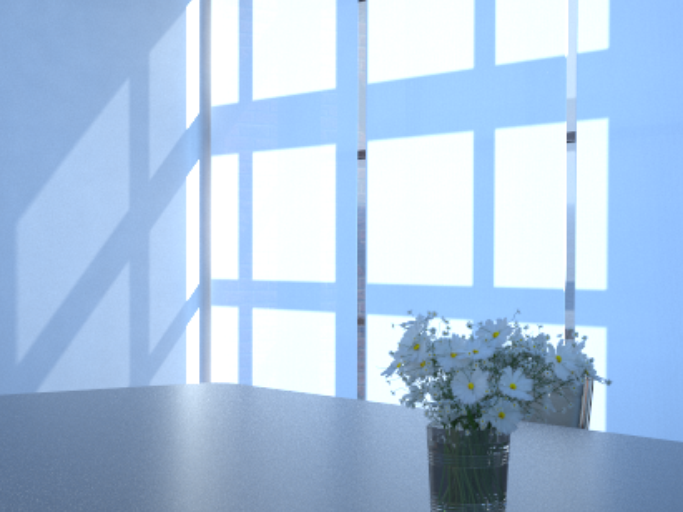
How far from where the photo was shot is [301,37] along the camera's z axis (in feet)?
22.5

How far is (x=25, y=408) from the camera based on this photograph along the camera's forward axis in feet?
12.0

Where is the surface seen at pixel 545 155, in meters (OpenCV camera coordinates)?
(0.77, -0.38, 5.57)

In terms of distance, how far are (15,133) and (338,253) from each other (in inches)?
64.8

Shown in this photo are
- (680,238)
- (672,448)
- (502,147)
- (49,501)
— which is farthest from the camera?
(502,147)

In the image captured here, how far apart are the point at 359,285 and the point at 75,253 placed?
4.63ft

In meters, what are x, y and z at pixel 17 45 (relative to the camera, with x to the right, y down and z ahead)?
(-1.52, -0.98, 6.96)

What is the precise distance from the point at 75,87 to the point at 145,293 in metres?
1.07

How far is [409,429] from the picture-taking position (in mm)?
3208

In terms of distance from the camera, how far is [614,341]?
5287mm

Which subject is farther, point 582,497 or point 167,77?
point 167,77

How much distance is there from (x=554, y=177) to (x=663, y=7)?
2.54ft

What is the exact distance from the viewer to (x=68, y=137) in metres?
7.12

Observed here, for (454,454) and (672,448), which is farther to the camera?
(672,448)

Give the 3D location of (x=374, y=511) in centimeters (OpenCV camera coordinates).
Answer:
(5, 38, 219)

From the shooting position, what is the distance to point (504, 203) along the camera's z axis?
226 inches

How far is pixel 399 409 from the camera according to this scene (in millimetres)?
3622

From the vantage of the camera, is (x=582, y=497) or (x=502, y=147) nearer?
(x=582, y=497)

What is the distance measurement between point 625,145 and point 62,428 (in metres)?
2.70

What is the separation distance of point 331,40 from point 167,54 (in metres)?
1.14

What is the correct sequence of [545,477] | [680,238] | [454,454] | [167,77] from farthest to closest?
1. [167,77]
2. [680,238]
3. [545,477]
4. [454,454]

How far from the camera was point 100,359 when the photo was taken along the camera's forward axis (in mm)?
7215

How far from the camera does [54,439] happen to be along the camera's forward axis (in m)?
3.03
